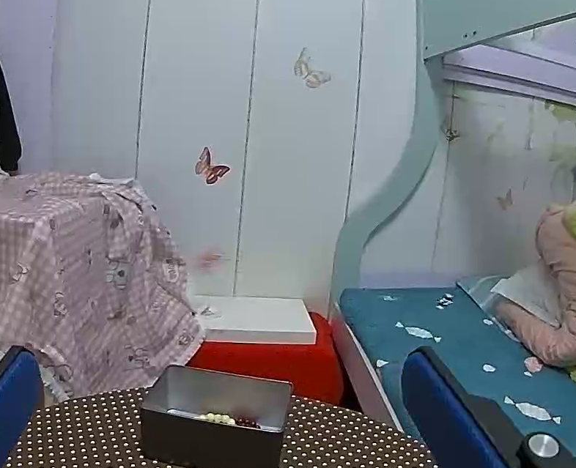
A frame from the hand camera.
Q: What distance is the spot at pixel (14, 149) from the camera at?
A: Looking through the camera, the spot at pixel (14, 149) is about 1.34 metres away.
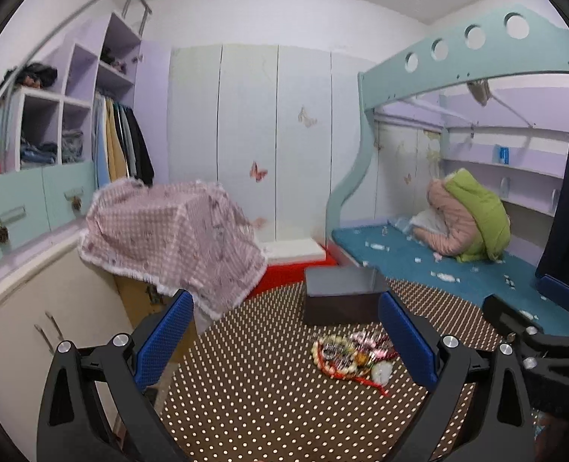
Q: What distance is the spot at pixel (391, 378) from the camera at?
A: Looking through the camera, the spot at pixel (391, 378) is about 0.24 metres away.
